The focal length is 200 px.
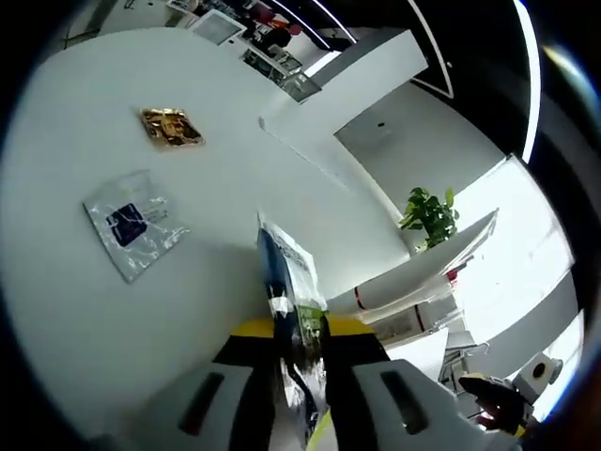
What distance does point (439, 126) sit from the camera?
2243 millimetres

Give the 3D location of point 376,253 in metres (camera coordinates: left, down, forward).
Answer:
(-0.155, 0.059, 0.407)

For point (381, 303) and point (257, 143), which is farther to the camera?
point (257, 143)

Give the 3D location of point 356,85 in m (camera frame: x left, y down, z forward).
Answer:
(-0.710, -1.911, 2.136)

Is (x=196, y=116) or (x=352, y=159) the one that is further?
(x=352, y=159)

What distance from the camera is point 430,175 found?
2.227 meters

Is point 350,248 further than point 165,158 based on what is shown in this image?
Yes

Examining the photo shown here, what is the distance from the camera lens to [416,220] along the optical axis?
2.757 ft

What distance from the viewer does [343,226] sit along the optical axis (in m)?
0.337

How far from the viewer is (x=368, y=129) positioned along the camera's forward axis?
10.116 ft

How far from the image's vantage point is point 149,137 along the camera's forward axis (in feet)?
0.406

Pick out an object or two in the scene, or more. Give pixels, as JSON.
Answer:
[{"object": "green-black sachet", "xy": [286, 282]}]

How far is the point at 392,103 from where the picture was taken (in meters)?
2.893

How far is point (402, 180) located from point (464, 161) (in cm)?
100.2

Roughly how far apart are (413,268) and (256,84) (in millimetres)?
625

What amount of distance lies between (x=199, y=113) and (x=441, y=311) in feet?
1.117

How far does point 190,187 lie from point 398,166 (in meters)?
2.972

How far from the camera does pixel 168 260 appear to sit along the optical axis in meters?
0.099
